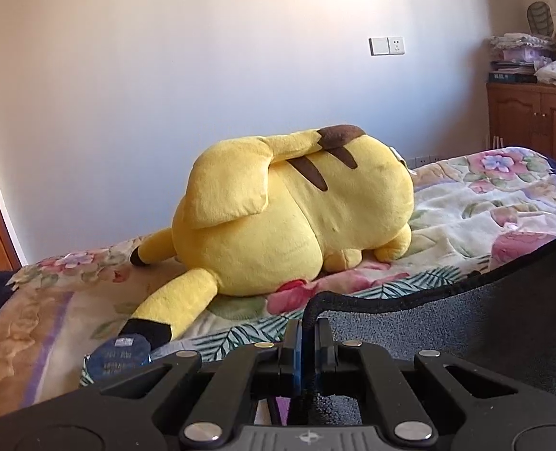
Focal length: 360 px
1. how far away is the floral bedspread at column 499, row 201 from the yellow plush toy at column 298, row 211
450 mm
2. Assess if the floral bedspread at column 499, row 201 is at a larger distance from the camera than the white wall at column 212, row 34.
nope
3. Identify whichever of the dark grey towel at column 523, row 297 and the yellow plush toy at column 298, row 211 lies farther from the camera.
the yellow plush toy
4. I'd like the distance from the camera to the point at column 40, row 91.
1181 mm
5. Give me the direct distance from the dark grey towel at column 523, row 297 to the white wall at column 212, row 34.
1408 mm
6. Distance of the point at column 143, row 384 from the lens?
79 mm
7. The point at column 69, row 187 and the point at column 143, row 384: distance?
1557 mm
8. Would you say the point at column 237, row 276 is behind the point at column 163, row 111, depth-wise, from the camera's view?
nope
